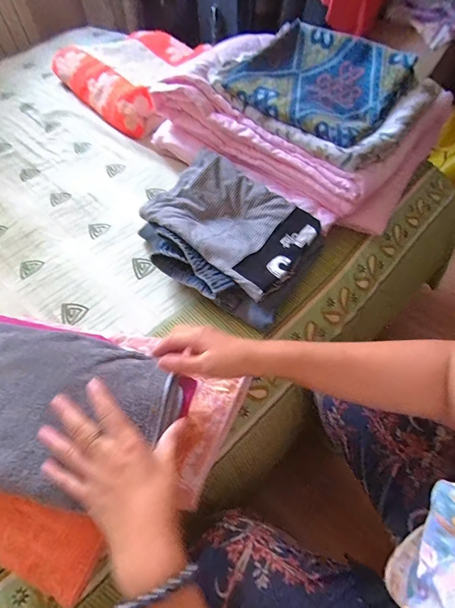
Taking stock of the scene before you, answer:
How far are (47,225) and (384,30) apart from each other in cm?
136.9

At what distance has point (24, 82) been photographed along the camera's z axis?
105.5 cm

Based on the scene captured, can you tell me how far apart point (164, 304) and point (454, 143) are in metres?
1.177

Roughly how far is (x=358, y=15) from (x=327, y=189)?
108.5cm

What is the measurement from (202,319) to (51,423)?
27.8 centimetres

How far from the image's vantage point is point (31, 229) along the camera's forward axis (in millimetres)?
680

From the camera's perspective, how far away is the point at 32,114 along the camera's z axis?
936 millimetres

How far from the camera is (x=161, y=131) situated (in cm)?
76.3

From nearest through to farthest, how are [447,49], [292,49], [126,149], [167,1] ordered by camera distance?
1. [292,49]
2. [126,149]
3. [447,49]
4. [167,1]

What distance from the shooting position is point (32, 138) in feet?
2.876

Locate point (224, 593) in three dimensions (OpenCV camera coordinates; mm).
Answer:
(-3, 296, 336)

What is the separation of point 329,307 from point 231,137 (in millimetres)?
403

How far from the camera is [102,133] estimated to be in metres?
0.869

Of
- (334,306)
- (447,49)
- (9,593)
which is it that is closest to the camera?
(9,593)

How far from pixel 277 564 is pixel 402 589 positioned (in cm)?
14.7

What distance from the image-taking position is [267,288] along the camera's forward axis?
1.780 feet

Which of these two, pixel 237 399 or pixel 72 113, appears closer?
pixel 237 399

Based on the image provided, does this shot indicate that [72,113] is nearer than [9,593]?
No

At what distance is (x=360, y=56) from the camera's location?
2.142 feet

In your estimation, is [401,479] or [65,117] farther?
[65,117]

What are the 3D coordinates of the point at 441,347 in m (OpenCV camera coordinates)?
(0.239, 0.048, 0.368)

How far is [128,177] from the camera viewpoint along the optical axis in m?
0.775

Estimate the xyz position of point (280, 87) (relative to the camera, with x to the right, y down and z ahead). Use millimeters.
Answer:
(106, -430, 653)
